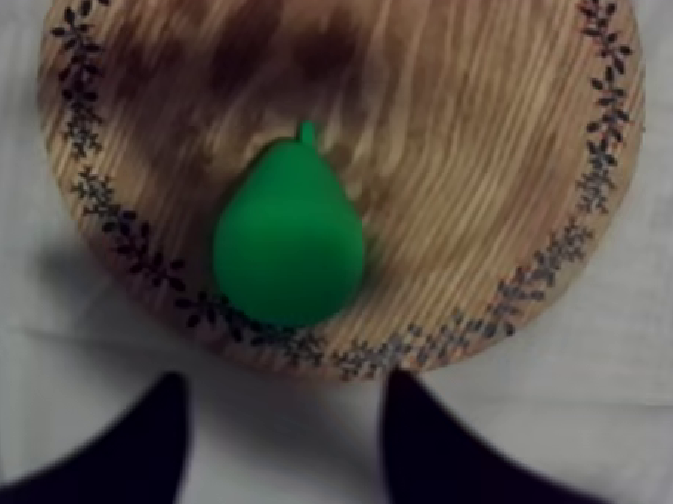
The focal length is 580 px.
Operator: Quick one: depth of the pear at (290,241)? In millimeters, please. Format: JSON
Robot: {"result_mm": 222}
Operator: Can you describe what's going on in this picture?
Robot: A plain green pear, probably a toy, lies on a round wooden board with a dark leafy pattern around its rim. The board sits on a pale cloth. Two dark, blurry gripper fingers reach in from the bottom of the view.
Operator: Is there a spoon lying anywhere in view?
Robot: No, there's no spoon.
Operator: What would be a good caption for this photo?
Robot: A green pear rests on a round wooden board with a leafy border.
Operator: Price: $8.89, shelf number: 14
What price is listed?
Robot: $8.89
